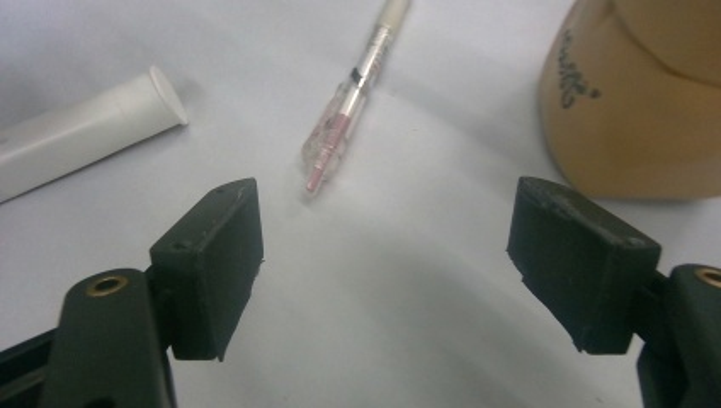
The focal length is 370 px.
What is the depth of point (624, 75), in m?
0.102
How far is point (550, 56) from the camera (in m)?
0.150
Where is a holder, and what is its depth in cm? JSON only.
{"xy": [638, 109], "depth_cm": 10.2}
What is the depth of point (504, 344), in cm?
11.7
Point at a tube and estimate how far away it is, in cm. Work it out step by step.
Pixel: (84, 131)
Endpoints: (72, 108), (94, 161)
Apparent size = √((94 − 72)² + (161 − 108)²) = 57 px
Real size ≈ 2.2 cm
Distance = focal length × real size / apparent size = 370 × 2.2 / 57 = 14.3 cm
